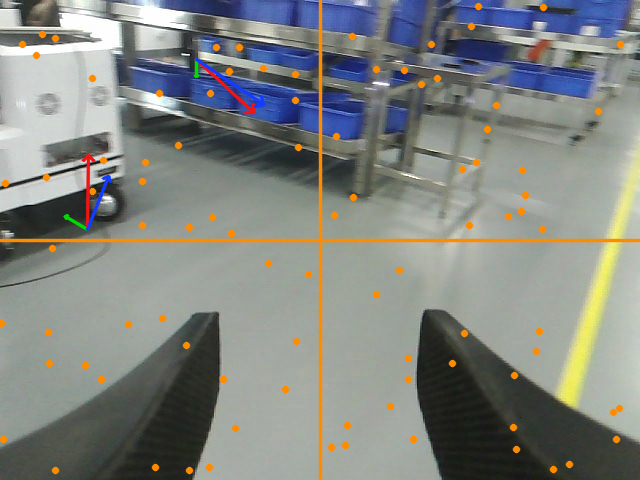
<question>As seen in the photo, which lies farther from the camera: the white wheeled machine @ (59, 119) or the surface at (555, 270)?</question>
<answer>the surface at (555, 270)</answer>
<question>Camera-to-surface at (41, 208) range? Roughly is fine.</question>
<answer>about 2.5 meters</answer>
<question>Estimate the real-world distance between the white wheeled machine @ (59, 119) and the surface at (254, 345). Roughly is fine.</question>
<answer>about 1.1 meters</answer>
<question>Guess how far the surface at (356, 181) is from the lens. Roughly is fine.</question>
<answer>about 2.9 meters</answer>
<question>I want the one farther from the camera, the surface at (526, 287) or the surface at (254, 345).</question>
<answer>the surface at (526, 287)</answer>
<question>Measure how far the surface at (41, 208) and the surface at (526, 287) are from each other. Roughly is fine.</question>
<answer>about 2.3 meters</answer>
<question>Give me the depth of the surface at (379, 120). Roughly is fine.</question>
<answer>about 2.7 meters</answer>
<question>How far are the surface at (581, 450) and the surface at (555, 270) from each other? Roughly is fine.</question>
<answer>about 2.5 meters</answer>
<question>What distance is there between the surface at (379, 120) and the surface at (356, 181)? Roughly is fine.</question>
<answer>about 0.4 meters</answer>
